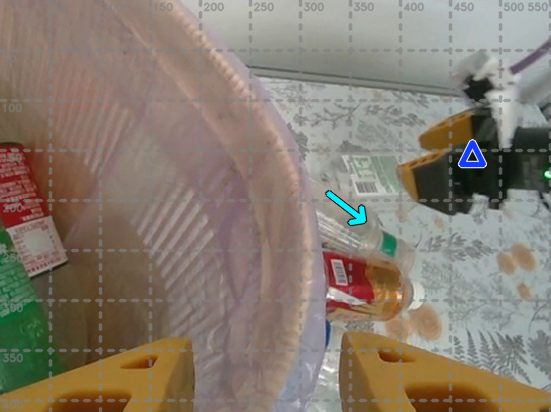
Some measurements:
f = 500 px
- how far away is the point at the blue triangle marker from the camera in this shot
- 42.4 centimeters
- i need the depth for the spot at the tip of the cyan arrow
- 50.6 centimeters
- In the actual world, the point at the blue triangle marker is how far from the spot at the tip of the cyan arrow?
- 12.8 centimeters
